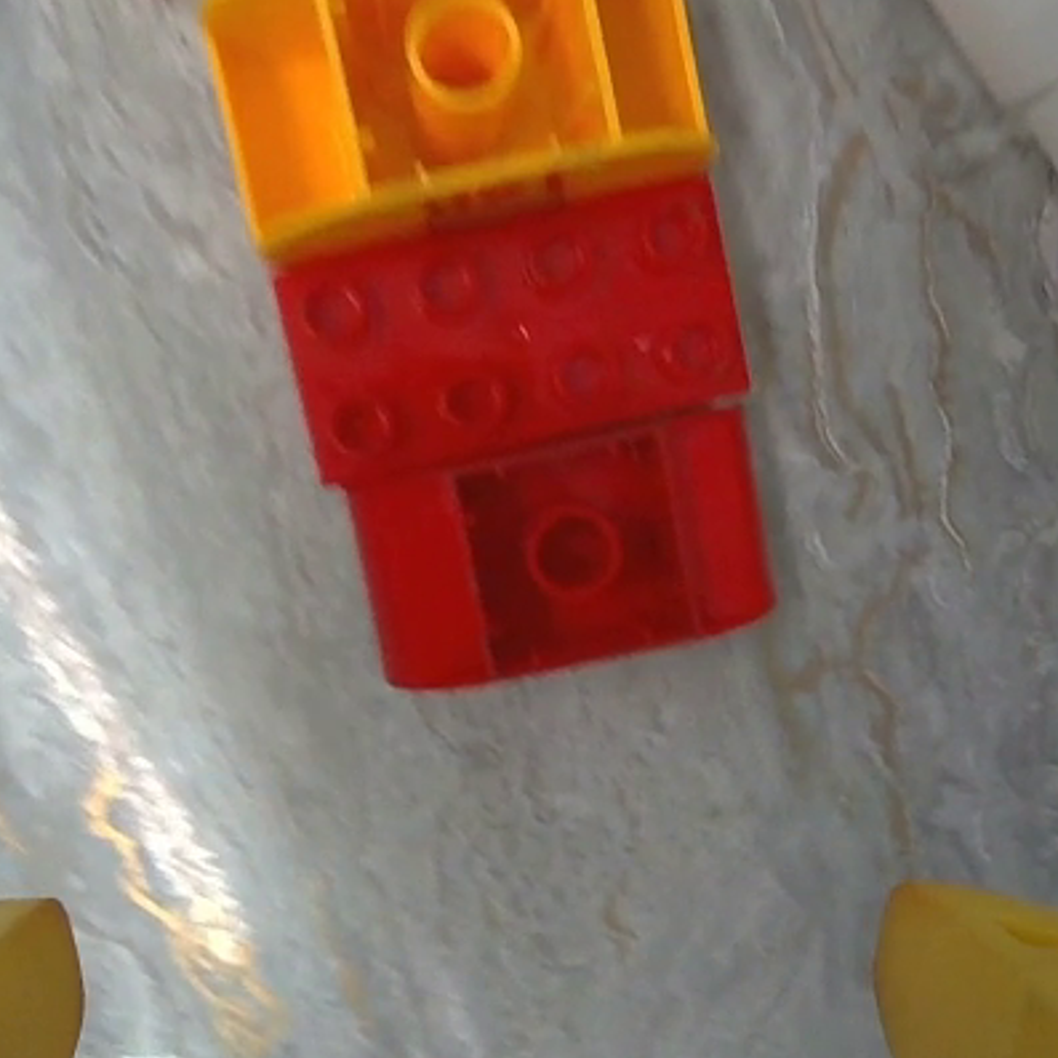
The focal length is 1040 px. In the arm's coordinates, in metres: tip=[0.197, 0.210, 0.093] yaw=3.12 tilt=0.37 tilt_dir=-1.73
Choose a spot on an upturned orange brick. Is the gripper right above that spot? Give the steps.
Upturned orange brick: pixel (454, 70)
Going straight down, the gripper lands at: (451, 731)
Gap right in the picture ≈ 0.001 m
Gap up in the picture ≈ 0.091 m
Picture right, in the arm's axes = (cos(yaw), sin(yaw)) = (cos(3.12), sin(3.12)) = (-1.000, 0.022)
Picture up, in the arm's axes = (-sin(yaw), cos(yaw)) = (-0.022, -1.000)
Move = gap right * picture right + gap up * picture up = 0.001 * (-1.000, 0.022) + 0.091 * (-0.022, -1.000) = (-0.003, -0.091) m
Target = tip + move = (0.197, 0.210) + (-0.003, -0.091) = (0.194, 0.119) m
Distance to move = sqrt((-0.003)^2 + (-0.091)^2) = 0.091 m
Lined up (within 0.02 m)? 0.091 >= 0.02, so no
